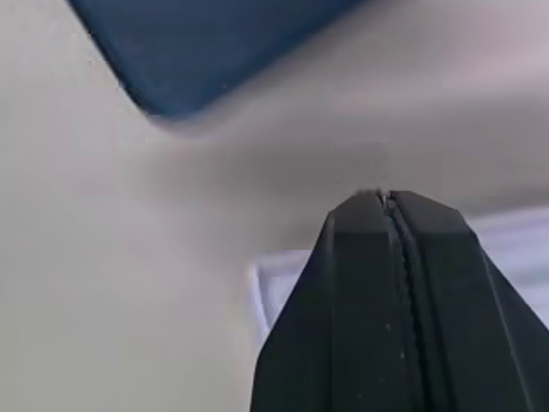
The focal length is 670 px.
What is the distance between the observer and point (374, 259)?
0.075m

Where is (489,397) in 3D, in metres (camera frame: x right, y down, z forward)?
(0.019, 0.017, 0.059)

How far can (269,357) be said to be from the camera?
71 mm

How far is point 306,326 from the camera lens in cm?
7.0

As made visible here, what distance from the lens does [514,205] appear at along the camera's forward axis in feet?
0.727

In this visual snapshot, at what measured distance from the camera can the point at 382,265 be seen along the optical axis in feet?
0.242

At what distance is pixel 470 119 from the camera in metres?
0.239

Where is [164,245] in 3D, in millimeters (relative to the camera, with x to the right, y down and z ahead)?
(-32, 11, 200)

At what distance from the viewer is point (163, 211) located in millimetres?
204

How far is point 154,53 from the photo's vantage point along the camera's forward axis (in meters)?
0.128

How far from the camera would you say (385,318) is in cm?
6.8
